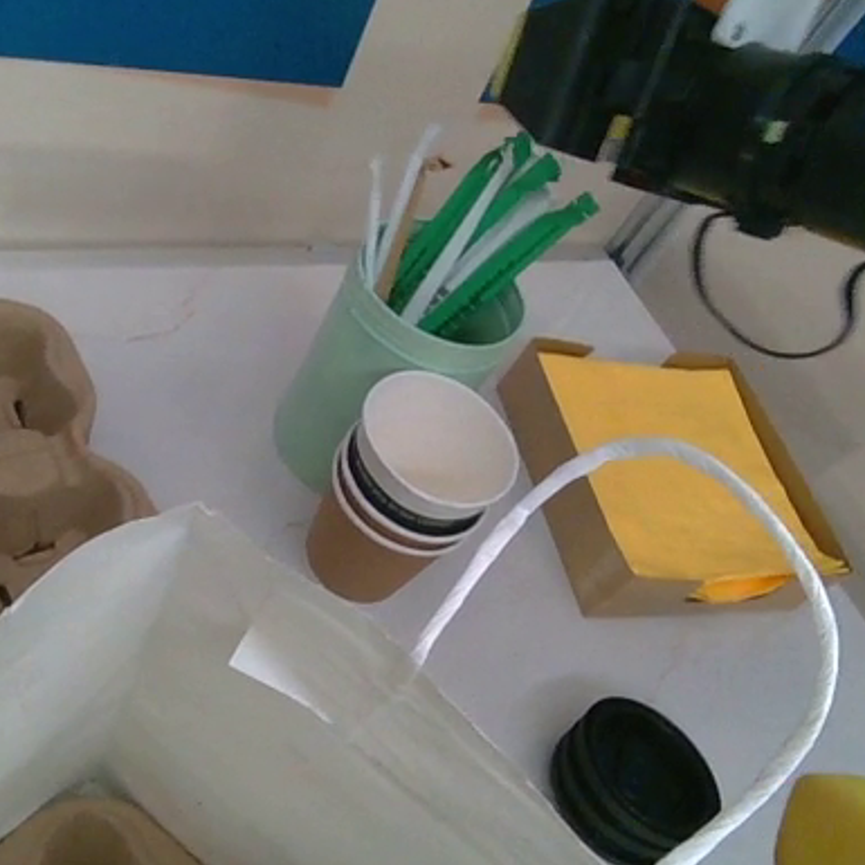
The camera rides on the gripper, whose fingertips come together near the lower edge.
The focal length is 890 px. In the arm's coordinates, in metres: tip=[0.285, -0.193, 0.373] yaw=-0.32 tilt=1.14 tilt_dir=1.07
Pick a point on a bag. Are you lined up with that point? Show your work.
Bag: pixel (171, 670)
Where the gripper would land if it went straight down: below the picture
Offset right in the picture ≈ 0.010 m
Offset up in the picture ≈ 0.107 m
Picture right, in the arm's axes = (cos(yaw), sin(yaw)) = (cos(-0.32), sin(-0.32)) = (0.949, -0.315)
Picture up, in the arm's axes = (-sin(yaw), cos(yaw)) = (0.315, 0.949)
Move = offset right × picture right + offset up × picture up = 0.010 × (0.949, -0.315) + 0.107 × (0.315, 0.949) = (0.043, 0.098) m
Goal = tip + move = (0.285, -0.193) + (0.043, 0.098) = (0.328, -0.095) m
Distance to move = √(0.043² + 0.098²) = 0.107 m
Lined up (within 0.02 m)? 0.107 ≥ 0.02, so no
